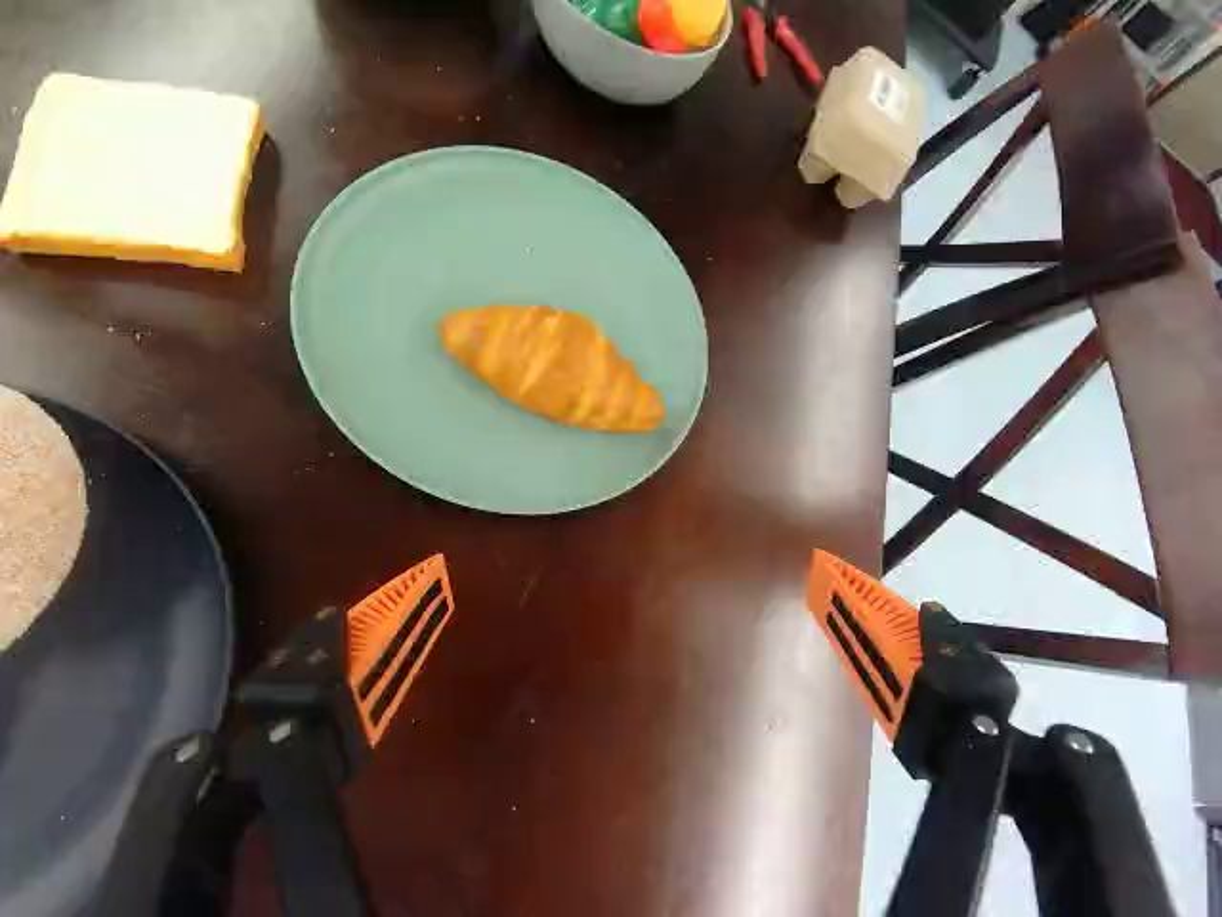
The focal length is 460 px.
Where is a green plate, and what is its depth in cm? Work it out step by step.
Pixel: (382, 394)
Edges: (325, 209), (673, 452)
Apparent size = √((673 − 325)² + (452 − 209)²) = 424 px
True size ≈ 25.6 cm
Distance = focal length × true size / apparent size = 460 × 25.6 / 424 = 27.8 cm
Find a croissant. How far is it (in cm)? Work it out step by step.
Pixel: (554, 365)
Edges: (444, 317), (663, 408)
Apparent size = √((663 − 444)² + (408 − 317)²) = 237 px
True size ≈ 14.1 cm
Distance = focal length × true size / apparent size = 460 × 14.1 / 237 = 27.4 cm
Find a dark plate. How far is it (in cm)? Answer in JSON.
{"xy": [142, 631], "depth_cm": 20.3}
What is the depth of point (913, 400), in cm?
150.5
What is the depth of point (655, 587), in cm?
29.4
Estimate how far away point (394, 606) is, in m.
0.144
